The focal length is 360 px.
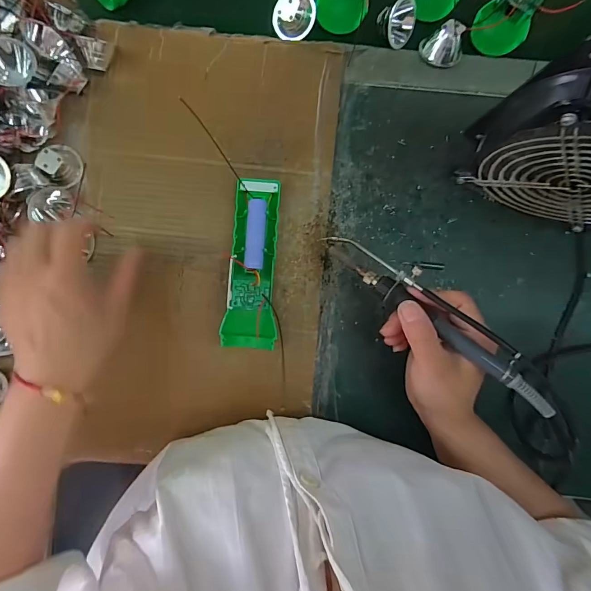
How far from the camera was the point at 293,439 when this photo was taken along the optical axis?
0.28 metres

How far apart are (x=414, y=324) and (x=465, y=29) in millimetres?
276

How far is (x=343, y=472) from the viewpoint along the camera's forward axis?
25.7 centimetres

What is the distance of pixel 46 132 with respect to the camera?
304 mm

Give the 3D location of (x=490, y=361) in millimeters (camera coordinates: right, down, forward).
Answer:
(139, 46, 283)

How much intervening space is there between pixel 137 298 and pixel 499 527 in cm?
31.7

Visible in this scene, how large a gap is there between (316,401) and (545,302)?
240 mm

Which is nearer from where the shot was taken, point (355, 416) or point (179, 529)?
point (179, 529)

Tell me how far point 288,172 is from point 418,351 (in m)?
0.20

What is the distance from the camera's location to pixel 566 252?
1.226ft

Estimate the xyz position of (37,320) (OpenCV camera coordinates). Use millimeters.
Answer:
(-169, 16, 215)

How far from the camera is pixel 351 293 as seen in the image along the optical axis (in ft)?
1.20

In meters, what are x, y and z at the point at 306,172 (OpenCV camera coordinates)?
(0.009, -0.124, 0.352)

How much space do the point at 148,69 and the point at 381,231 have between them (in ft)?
0.93

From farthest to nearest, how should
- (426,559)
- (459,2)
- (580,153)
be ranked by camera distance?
(459,2) > (580,153) > (426,559)

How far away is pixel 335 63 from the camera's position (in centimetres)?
34.4

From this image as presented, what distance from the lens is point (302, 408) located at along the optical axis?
35.3 cm

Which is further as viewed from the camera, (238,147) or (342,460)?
(238,147)

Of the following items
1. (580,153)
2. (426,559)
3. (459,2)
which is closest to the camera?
(426,559)

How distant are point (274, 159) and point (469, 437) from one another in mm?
294

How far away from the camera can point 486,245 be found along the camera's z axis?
0.38 m

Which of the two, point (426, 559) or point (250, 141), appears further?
point (250, 141)

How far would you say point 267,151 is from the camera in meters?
0.35
